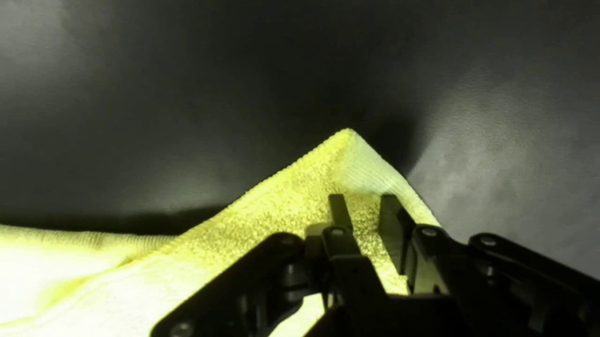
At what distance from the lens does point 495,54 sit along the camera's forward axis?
151 millimetres

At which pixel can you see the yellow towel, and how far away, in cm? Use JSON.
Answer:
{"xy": [281, 201], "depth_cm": 17.4}

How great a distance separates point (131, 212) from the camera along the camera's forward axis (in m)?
0.187

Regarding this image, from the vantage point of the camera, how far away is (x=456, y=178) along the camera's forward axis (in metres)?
0.173

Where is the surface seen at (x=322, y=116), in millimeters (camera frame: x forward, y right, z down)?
(163, 10, -25)

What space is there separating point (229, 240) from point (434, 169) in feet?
0.363

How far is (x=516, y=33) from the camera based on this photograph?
0.482 ft

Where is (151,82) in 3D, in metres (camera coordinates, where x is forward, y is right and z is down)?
(0.160, -0.070, -0.041)

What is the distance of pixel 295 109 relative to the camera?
162 mm

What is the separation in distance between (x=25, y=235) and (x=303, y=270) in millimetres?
169

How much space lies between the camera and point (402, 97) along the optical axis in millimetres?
159

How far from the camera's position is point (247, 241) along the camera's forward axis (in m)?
0.178

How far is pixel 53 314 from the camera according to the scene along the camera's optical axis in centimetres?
20.3

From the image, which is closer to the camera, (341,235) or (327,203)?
(341,235)

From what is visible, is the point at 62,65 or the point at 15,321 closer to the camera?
the point at 62,65

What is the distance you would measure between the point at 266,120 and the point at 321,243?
68 mm

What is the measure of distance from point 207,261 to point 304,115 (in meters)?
0.092
